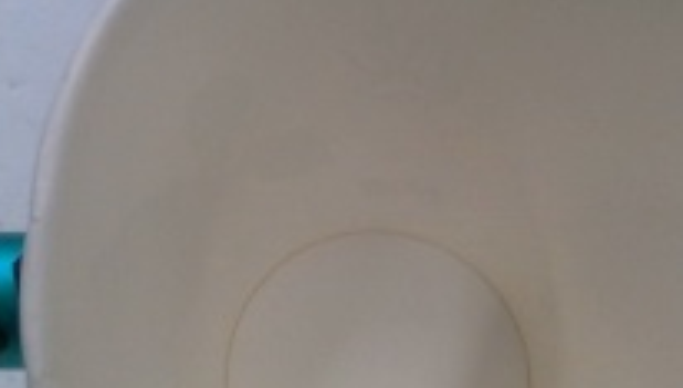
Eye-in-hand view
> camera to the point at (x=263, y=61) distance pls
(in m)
Around 0.085 m
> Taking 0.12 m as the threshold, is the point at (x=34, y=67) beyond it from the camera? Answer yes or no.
Yes
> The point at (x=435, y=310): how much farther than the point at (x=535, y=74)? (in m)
Around 0.028 m
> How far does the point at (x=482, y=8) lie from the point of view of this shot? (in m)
Around 0.084 m
